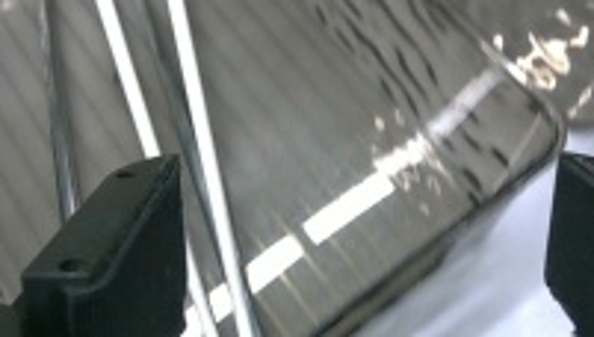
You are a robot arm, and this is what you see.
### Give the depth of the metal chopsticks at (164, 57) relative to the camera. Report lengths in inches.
about 9.8 inches

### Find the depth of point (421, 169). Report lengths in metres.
about 0.224 metres

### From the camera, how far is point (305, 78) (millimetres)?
about 241 millimetres

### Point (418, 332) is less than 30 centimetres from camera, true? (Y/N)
Y

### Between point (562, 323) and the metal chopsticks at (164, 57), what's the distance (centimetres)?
about 17.2 centimetres

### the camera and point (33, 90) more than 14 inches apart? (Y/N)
N

